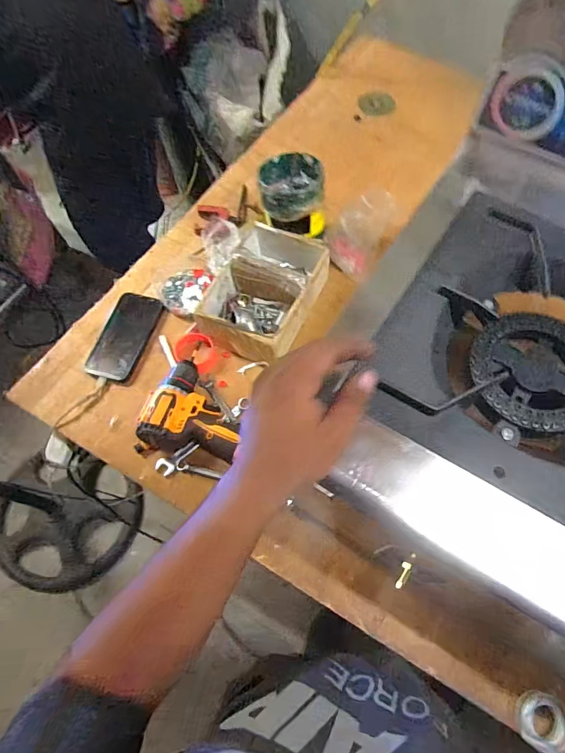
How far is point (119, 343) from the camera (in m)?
0.719
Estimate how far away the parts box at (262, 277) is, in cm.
70.8
